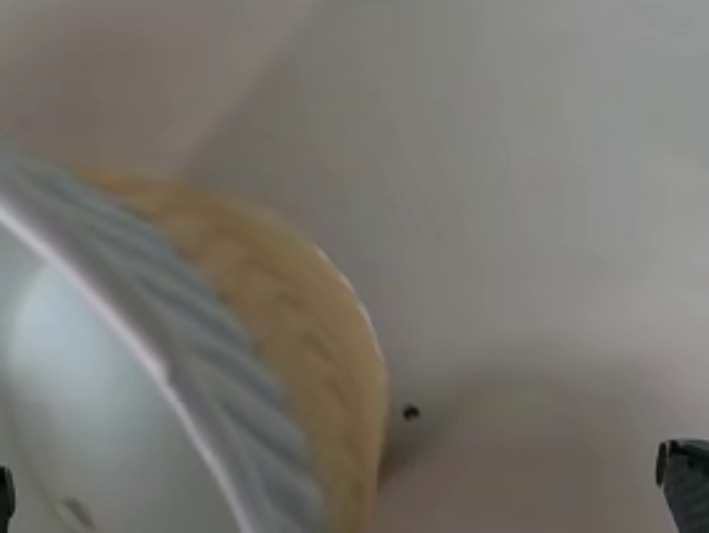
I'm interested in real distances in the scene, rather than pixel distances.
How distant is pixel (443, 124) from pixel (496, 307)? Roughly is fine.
Estimated: 3 centimetres.
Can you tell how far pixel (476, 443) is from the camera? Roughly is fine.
It's roughly 15 centimetres from the lens.
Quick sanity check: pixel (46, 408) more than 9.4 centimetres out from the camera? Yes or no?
yes
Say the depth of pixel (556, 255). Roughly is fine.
Close to 15 centimetres.
